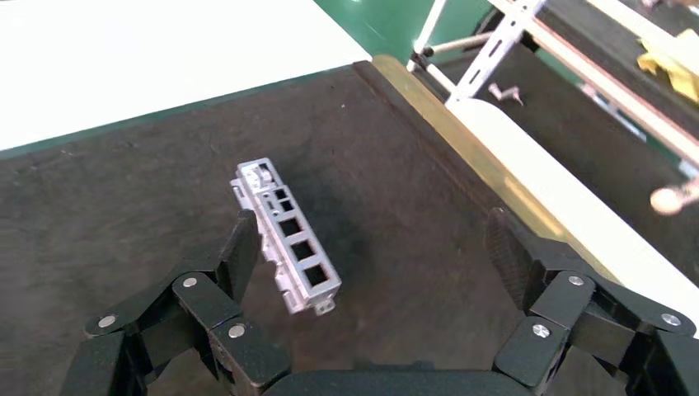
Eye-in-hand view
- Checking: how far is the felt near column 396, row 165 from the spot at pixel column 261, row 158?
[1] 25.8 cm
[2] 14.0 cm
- 2
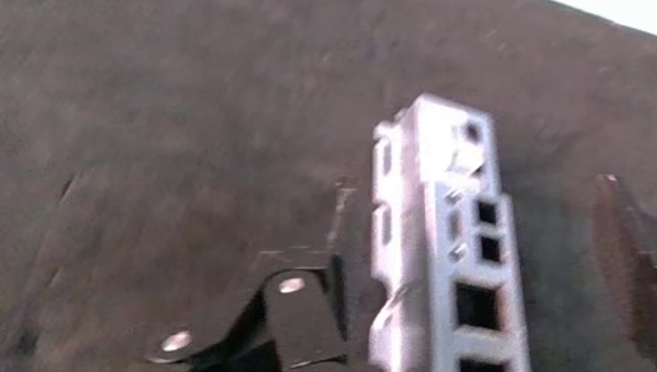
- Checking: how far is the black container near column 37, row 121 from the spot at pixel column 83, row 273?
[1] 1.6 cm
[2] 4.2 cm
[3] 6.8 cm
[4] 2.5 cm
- 2
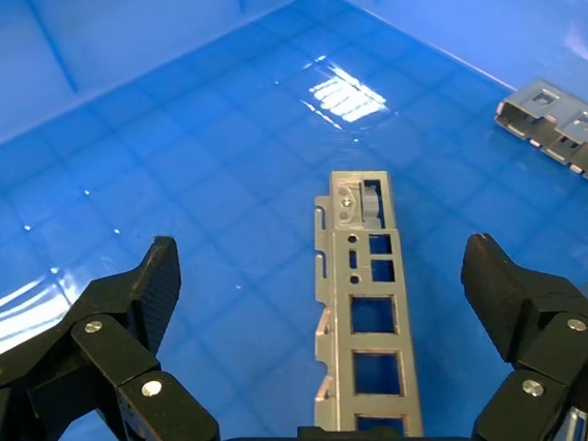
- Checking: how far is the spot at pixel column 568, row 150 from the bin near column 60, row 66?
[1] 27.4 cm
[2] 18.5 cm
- 1
